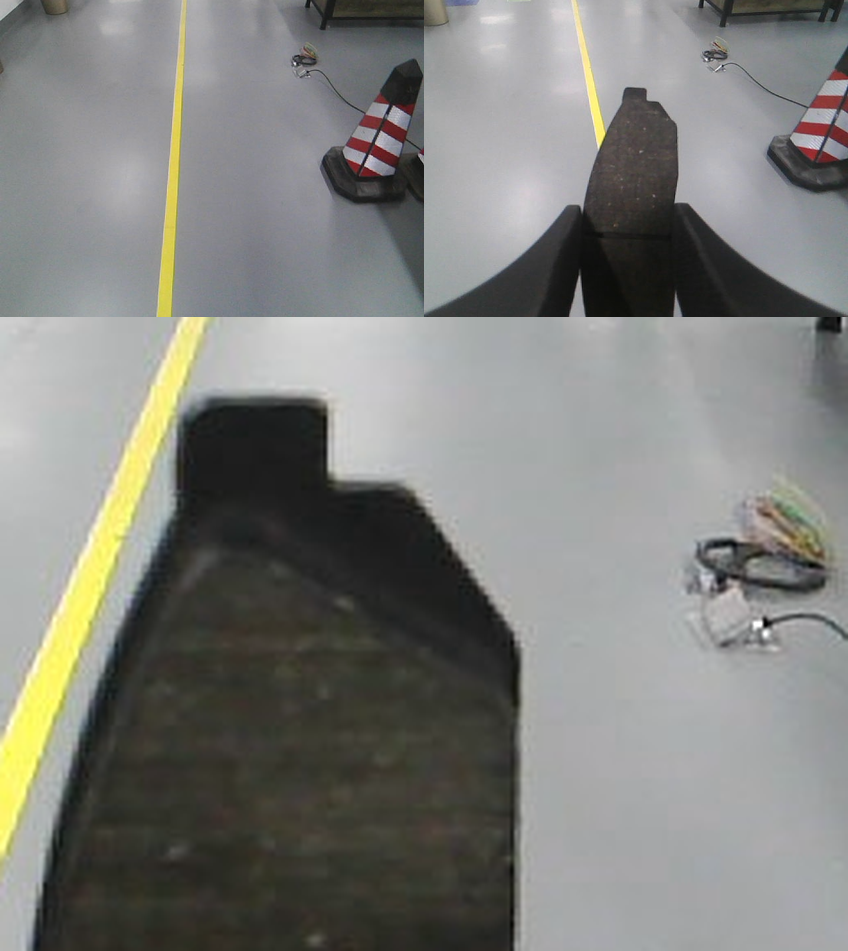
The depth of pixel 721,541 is 2.66 metres.
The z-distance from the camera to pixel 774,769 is 2.12 metres.
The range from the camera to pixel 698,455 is 3.02 metres.
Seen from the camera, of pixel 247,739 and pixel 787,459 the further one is pixel 787,459.
